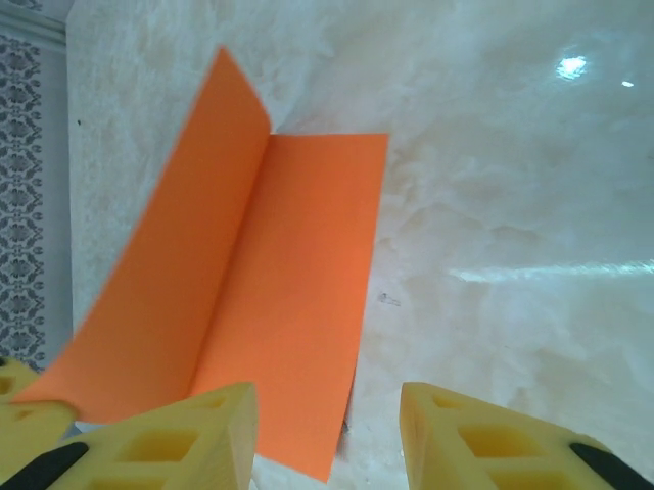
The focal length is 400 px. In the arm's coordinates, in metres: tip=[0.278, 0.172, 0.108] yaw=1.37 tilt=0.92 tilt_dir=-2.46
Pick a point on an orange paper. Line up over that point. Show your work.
Orange paper: pixel (237, 283)
Going straight down, the gripper lands at: (501, 348)
Offset right in the picture ≈ -0.164 m
Offset up in the picture ≈ 0.027 m
Picture right, in the arm's axes = (cos(yaw), sin(yaw)) = (cos(1.37), sin(1.37)) = (0.199, 0.980)
Picture up, in the arm's axes = (-sin(yaw), cos(yaw)) = (-0.980, 0.199)
Move = offset right · picture right + offset up · picture up = -0.164 · (0.199, 0.980) + 0.027 · (-0.980, 0.199) = (-0.059, -0.155) m
Target = tip + move = (0.278, 0.172) + (-0.059, -0.155) = (0.219, 0.017) m
Length of the move = √((-0.059)² + (-0.155)²) = 0.166 m
Already lined up (within 0.02 m)? 0.166 ≥ 0.02, so no
